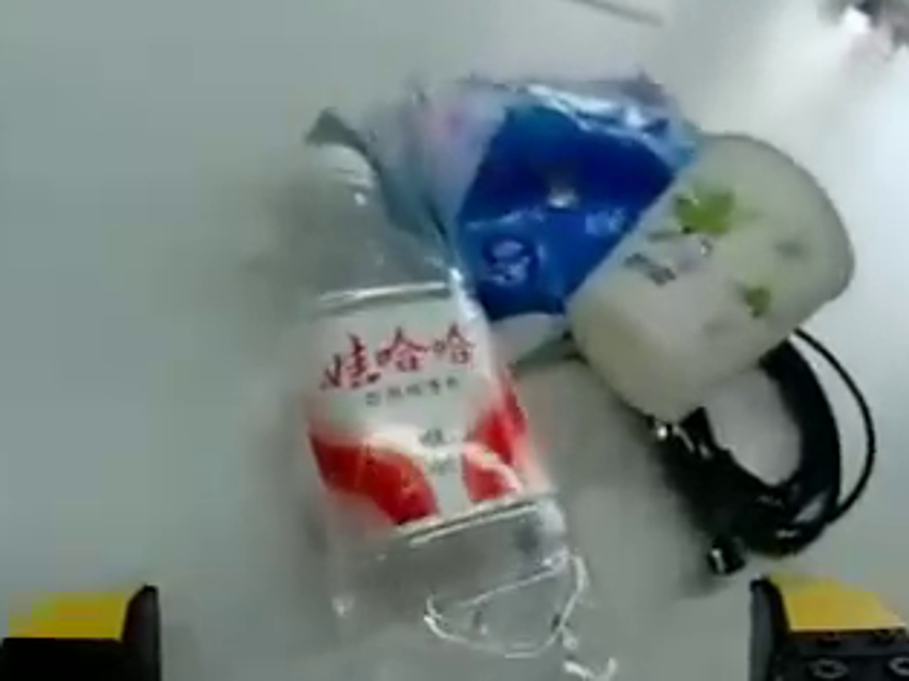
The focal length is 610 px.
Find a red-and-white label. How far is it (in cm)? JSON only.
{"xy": [419, 442], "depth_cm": 11.8}
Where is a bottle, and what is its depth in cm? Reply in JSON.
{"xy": [399, 321], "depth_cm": 13.3}
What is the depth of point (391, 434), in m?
0.118
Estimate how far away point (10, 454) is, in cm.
13.6
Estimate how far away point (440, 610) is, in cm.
15.4
